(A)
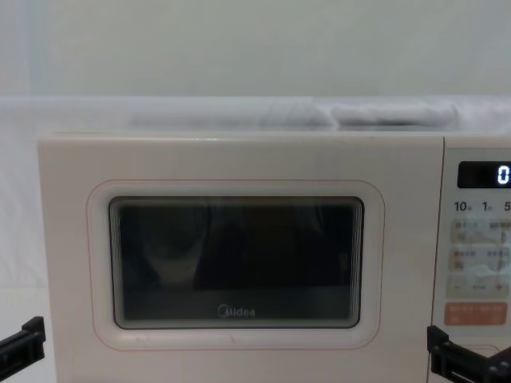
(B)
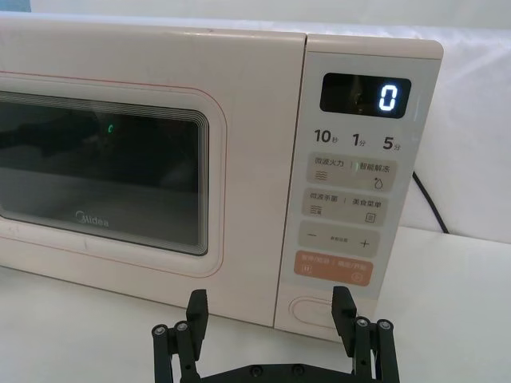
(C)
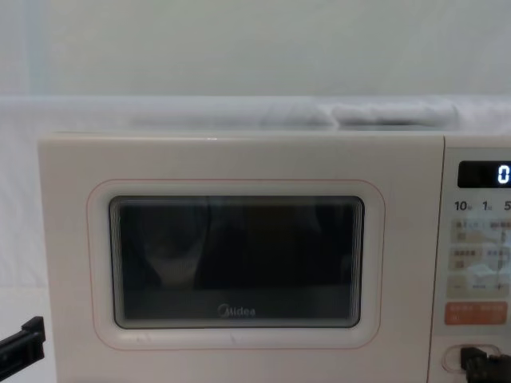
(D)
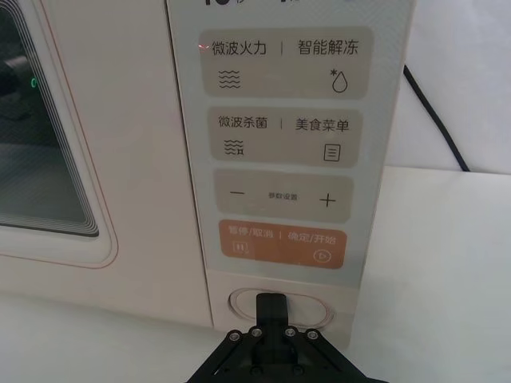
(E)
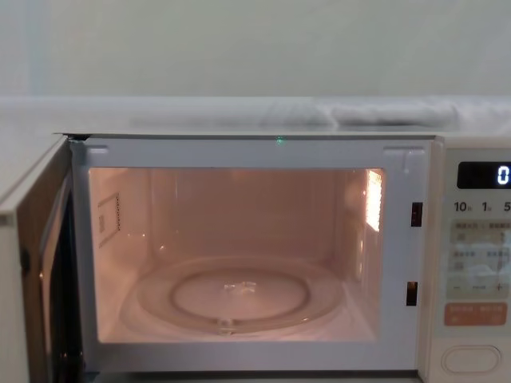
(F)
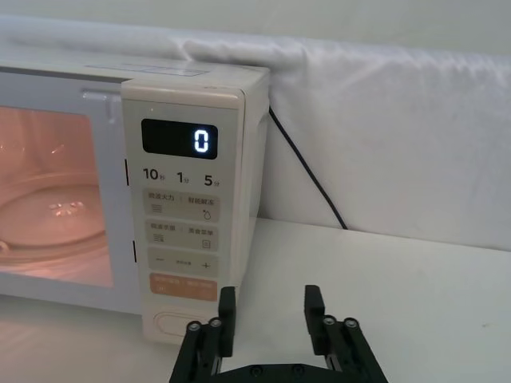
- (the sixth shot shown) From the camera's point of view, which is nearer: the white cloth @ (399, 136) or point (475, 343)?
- Point (475, 343)
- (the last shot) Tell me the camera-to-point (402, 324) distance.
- 378 millimeters
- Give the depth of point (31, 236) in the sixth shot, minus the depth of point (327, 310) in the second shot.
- 111 millimeters
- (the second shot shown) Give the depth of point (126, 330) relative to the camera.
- 293 millimeters
